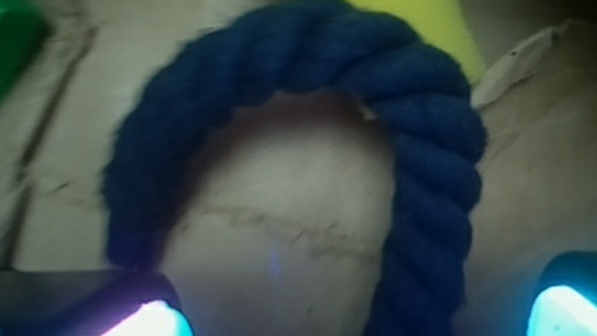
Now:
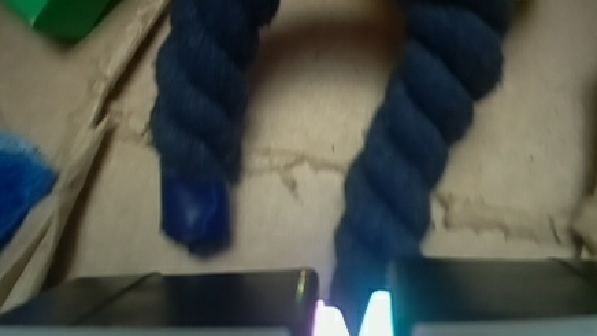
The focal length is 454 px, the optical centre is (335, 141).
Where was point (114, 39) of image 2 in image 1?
[21, 109]
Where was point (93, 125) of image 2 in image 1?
[12, 189]
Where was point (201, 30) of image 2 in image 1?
moved
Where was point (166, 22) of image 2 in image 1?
[64, 91]
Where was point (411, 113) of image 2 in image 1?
moved
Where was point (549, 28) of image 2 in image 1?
hidden
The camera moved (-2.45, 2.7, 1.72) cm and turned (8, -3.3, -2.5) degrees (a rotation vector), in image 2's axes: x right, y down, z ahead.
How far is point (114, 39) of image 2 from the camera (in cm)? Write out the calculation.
Same point in image 1: (21, 109)
Lens distortion: too large to triangulate
Estimated depth ≈ 9.9 cm
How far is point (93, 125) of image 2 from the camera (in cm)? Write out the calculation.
Same point in image 1: (12, 189)
Lens distortion: too large to triangulate
Estimated depth ≈ 9.2 cm
